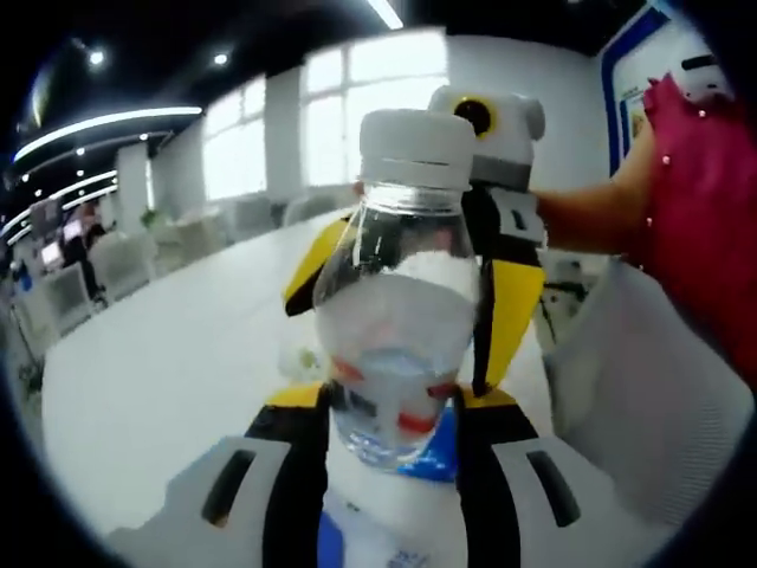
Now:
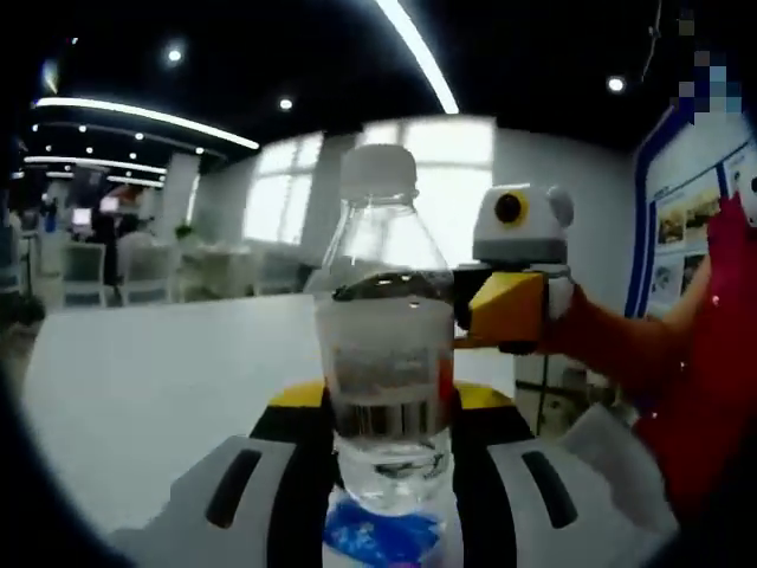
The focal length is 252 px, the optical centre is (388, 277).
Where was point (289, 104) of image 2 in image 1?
[223, 59]
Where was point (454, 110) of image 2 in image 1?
[398, 25]
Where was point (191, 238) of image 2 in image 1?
[158, 220]
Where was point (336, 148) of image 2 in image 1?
[282, 86]
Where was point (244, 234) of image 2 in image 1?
[209, 197]
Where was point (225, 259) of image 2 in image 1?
[197, 227]
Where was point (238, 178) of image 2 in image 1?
[188, 146]
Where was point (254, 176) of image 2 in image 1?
[205, 139]
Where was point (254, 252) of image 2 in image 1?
[224, 210]
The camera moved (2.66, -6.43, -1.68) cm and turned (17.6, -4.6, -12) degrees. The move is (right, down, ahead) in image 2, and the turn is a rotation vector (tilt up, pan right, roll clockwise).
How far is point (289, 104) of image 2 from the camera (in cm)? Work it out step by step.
Match in image 1: (223, 59)
Lens distortion: too large to triangulate
Depth by eye: about 228.9 cm
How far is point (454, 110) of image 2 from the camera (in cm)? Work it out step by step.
Match in image 1: (398, 25)
Lens distortion: too large to triangulate
Depth by eye: about 208.5 cm
